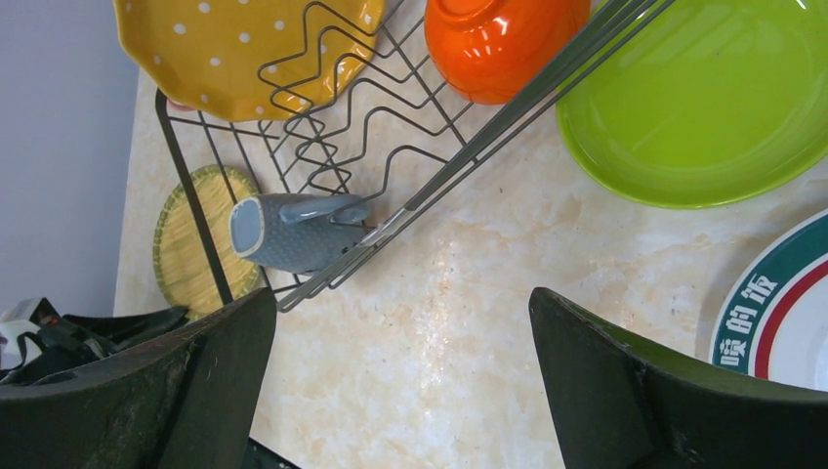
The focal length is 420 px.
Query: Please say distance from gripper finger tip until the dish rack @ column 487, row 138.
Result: approx. 0.105 m
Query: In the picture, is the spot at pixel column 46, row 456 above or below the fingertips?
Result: below
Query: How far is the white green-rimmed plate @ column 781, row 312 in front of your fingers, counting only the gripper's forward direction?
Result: approx. 0.030 m
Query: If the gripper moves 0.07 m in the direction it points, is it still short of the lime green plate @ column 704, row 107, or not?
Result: yes
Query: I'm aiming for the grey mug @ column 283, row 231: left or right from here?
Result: left
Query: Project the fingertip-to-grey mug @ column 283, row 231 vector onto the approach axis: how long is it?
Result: approx. 0.115 m
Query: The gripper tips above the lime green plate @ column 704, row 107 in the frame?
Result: no
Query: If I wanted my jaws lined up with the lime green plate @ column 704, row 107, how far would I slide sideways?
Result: 0.175 m right
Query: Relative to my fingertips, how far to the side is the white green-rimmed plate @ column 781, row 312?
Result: 0.196 m right
